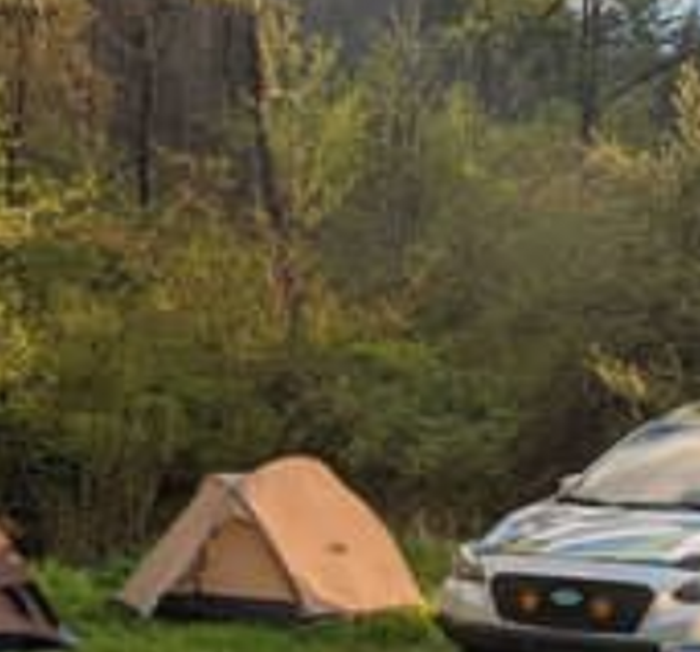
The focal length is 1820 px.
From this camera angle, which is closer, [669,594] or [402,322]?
[669,594]

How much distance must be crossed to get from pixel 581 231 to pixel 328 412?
382 cm

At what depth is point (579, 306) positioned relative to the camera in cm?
1955

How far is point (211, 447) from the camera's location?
71.2 feet

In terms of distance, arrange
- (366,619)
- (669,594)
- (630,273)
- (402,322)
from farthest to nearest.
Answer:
(402,322) > (630,273) > (366,619) > (669,594)

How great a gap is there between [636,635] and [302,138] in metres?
20.0

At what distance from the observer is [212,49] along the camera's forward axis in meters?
33.6

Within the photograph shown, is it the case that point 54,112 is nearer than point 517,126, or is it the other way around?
point 54,112

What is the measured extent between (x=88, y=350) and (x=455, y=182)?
895cm

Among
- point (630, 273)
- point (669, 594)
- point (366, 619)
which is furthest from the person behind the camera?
point (630, 273)

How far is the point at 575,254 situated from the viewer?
65.5 ft

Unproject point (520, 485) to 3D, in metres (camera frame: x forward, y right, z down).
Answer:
(20.30, 1.90, 1.78)

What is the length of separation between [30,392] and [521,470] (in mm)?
5620

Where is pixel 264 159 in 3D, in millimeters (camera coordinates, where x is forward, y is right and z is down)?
(26794, -1264, -2470)

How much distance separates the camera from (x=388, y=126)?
30647 millimetres

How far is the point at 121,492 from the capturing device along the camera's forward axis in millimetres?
21491

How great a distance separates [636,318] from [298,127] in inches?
395

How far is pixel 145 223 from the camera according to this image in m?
24.9

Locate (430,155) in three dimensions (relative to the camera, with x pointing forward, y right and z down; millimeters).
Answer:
(29654, 1320, -2783)

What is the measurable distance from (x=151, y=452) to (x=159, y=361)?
3.94 feet

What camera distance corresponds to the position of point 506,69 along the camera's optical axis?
38.5m

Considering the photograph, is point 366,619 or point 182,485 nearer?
point 366,619

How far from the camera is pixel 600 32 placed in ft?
126
